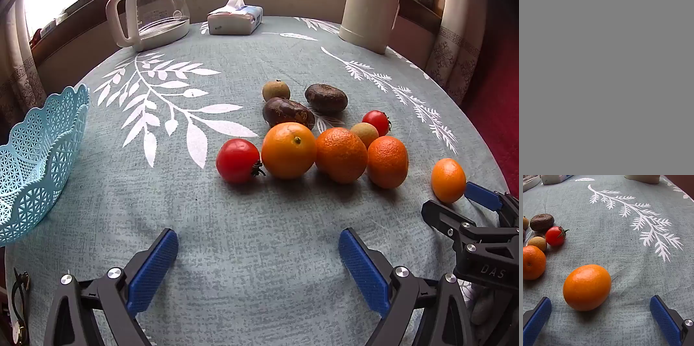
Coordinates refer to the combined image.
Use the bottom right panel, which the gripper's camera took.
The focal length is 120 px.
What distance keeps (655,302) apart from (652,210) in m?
0.18

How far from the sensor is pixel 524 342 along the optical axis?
0.162 feet

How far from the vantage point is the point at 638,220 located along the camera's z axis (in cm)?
18.6

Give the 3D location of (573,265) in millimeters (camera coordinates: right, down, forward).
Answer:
(-41, 6, 138)

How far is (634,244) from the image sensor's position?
0.16 m

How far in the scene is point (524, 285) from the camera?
117 mm

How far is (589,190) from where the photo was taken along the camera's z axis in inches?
10.22

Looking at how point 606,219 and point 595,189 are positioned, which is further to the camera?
point 595,189

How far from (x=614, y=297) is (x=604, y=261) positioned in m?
0.05

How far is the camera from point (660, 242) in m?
0.16

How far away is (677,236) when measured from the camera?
16.5 centimetres

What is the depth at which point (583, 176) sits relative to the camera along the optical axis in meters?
0.37

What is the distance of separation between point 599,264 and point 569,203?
0.17 metres

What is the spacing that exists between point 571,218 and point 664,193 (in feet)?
0.81

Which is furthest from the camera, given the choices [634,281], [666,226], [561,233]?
[666,226]

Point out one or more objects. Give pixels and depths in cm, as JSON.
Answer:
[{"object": "lone orange", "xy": [587, 287], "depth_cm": 8.9}]

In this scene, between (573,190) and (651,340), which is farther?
(573,190)

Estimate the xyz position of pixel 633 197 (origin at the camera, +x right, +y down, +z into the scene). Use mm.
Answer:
(58, -139, 239)
